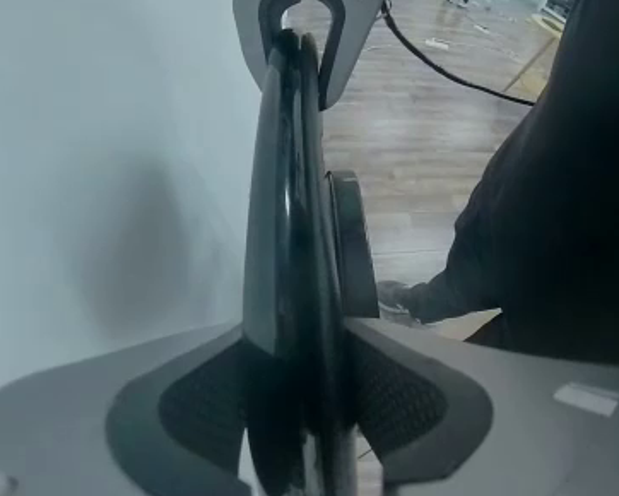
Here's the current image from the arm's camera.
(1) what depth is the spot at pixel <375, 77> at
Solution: 1.595 m
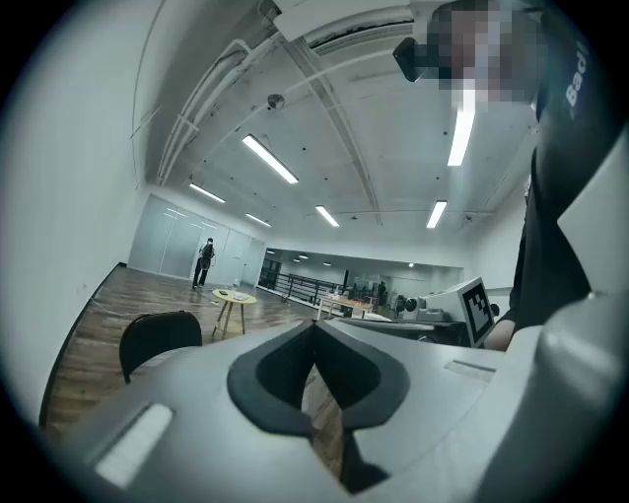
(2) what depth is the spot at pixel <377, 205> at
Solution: 3.664 m
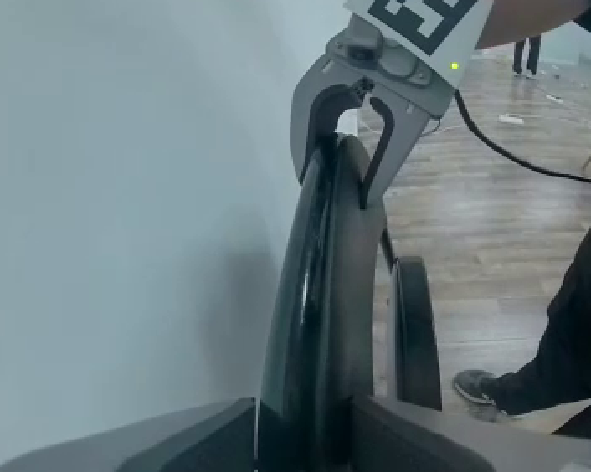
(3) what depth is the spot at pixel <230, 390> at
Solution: 0.235 m
